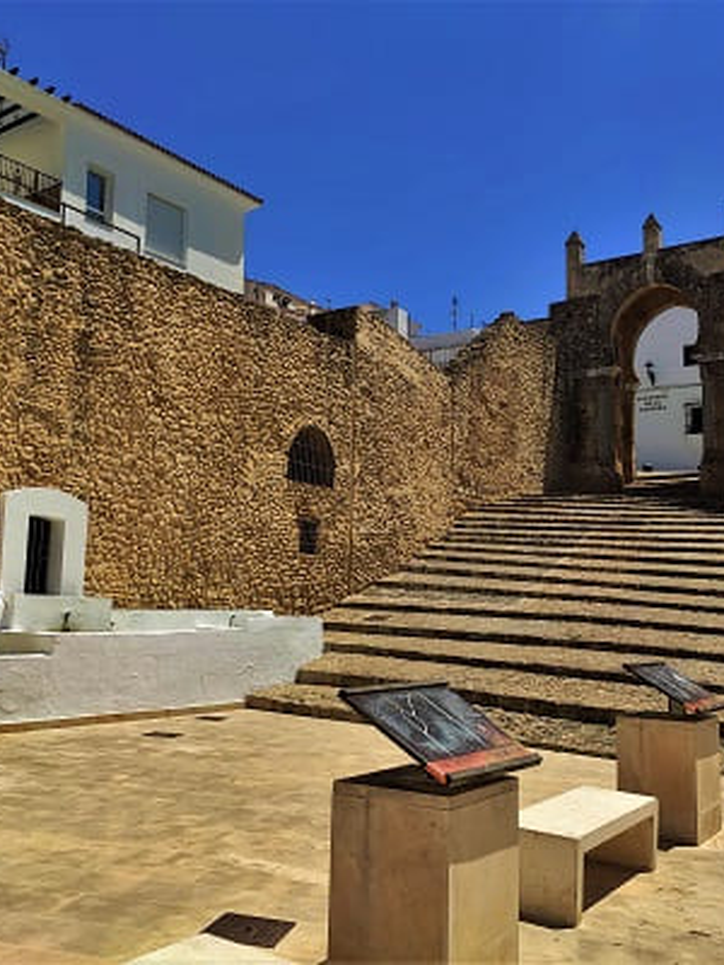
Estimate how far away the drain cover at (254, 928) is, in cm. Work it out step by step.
Endpoints: (207, 924), (286, 936)
Physical span ~ 31.8 cm
Span in the image = sqrt((286 - 207)**2 + (936 - 924)**2) = 80 px
Focal length ~ 920 px
Distance from the camera = focal length * physical span / span in the image = 920 * 31.8 / 80 = 365.7 cm
